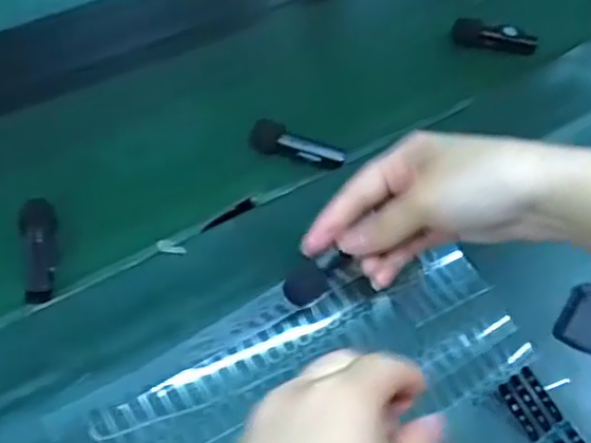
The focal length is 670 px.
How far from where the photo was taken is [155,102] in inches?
20.72

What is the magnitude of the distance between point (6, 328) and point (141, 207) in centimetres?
11.7

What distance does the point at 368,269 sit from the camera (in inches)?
13.57

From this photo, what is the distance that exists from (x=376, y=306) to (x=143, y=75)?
31.3cm

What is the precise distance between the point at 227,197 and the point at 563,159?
21.7cm

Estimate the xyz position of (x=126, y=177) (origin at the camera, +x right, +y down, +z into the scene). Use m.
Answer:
(-0.118, -0.030, 0.465)

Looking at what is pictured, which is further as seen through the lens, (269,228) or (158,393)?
(269,228)

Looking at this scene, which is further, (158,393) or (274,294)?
(274,294)

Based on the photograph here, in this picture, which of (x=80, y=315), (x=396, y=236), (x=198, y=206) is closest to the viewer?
(x=396, y=236)

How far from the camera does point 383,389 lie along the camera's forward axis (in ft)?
0.735

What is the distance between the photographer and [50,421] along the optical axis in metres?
0.322

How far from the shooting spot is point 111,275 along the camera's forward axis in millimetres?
377

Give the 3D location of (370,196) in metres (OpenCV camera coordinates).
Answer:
(0.038, -0.013, 0.338)

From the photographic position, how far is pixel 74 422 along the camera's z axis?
1.050ft

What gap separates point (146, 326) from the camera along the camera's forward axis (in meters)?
0.359

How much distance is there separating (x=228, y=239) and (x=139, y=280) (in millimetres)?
56

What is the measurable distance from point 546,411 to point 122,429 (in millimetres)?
215

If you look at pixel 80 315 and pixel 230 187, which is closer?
pixel 80 315

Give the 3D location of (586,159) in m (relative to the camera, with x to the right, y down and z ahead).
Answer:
(0.124, -0.026, 0.285)

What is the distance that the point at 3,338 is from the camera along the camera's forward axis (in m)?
0.355

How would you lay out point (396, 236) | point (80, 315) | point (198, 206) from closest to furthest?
1. point (396, 236)
2. point (80, 315)
3. point (198, 206)

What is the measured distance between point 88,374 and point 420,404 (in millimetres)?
171

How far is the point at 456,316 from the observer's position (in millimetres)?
370
